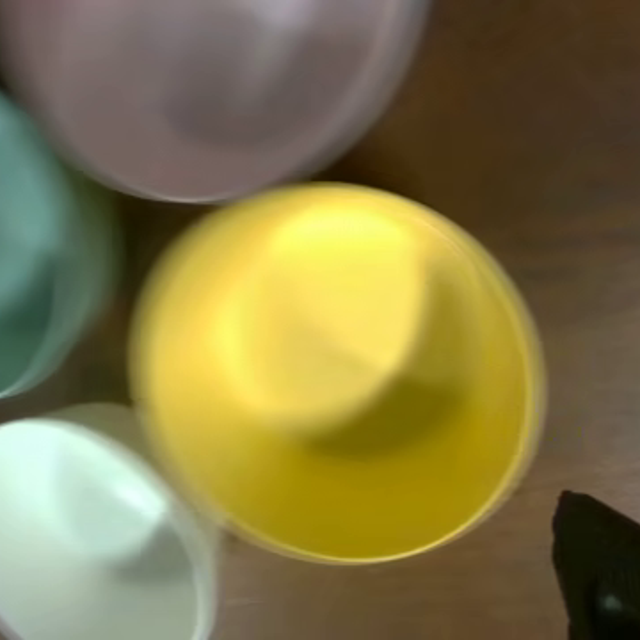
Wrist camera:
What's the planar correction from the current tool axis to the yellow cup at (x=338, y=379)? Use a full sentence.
It's 33 millimetres right and 40 millimetres down in the gripper's frame.

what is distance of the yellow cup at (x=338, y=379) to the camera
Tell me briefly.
Estimated at 216 millimetres.

